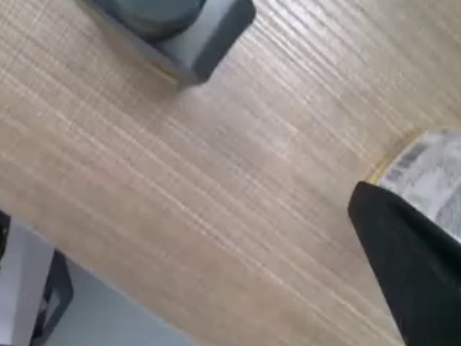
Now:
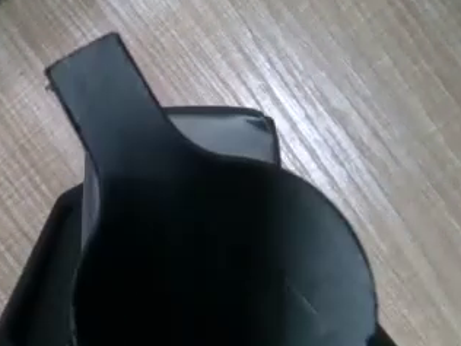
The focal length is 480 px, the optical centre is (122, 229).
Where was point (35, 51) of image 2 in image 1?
out of view
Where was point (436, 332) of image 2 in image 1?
[333, 14]
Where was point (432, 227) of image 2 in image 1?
out of view
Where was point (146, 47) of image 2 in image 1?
out of view
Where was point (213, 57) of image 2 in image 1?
out of view
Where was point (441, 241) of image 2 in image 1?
out of view
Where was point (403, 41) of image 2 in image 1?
out of view
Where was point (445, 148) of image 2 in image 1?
out of view
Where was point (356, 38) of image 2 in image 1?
out of view
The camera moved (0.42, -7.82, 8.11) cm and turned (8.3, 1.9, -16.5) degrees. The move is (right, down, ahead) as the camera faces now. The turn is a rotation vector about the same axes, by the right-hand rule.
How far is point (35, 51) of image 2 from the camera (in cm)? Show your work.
In image 1: out of view, so can't triangulate
Estimated depth ≈ 17.7 cm
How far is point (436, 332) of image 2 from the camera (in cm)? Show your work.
In image 1: (333, 14)
Lens distortion: small
With the camera's turn undone = (333, 14) rotated by (-8.3, -1.9, 16.5) degrees = (346, 156)
Parallax in y = 156 − 332 = -176 px
Pixels from centre = 156 − 229 = -73 px
Depth = (focal length × move down − pixels from centre × move ahead) / parallax = (480 × (-7.82) − (-73) × 8.11) / (-176) = (-3753.6 − (-592.03)) / (-176) = -3161.57 / (-176) = 18.0 cm
